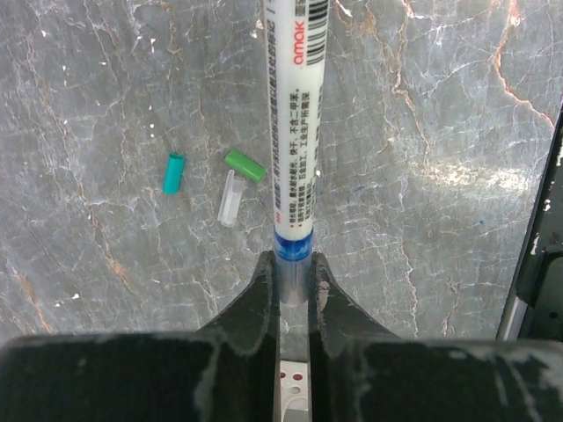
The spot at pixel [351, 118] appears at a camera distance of 27 cm.
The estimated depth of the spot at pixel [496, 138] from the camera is 26 cm.
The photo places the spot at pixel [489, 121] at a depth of 25 cm.
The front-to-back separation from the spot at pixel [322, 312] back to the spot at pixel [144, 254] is 25 cm.
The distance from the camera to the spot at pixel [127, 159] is 31 cm.
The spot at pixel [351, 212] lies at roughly 29 cm from the camera.
